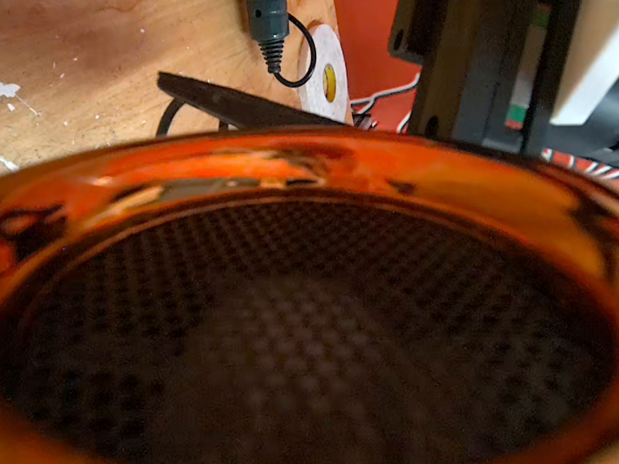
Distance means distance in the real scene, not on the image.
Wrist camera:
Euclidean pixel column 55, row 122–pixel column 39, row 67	1.0 inches.
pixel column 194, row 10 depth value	13.1 inches.
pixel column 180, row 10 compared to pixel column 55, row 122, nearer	Pixel column 55, row 122.
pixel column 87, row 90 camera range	10.0 inches.
